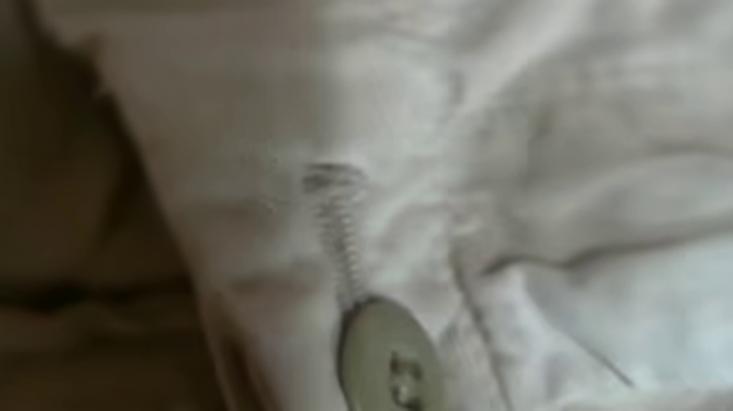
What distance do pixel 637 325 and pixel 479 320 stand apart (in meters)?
0.028

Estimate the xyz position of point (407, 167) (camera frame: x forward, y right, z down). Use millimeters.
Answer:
(113, 6, -5)

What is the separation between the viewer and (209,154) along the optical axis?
104mm

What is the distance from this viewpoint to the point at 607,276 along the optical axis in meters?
0.125

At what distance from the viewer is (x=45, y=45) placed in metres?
0.100

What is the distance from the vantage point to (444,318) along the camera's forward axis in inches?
4.53

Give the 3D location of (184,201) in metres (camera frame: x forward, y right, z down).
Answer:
(0.103, -0.023, 0.000)

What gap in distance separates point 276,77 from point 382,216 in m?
0.024

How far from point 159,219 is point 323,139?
0.024 meters

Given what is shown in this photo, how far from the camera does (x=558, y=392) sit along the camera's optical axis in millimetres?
120

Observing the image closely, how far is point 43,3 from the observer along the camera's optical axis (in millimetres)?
98

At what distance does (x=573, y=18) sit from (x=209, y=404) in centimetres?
7.5

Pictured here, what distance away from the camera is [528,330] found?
12.0 cm

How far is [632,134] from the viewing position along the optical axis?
0.123m

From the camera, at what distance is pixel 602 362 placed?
0.407 feet

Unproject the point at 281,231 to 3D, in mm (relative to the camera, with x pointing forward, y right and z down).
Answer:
(105, -11, 4)

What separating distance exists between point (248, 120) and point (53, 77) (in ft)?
0.081

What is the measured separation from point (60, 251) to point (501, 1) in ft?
0.223
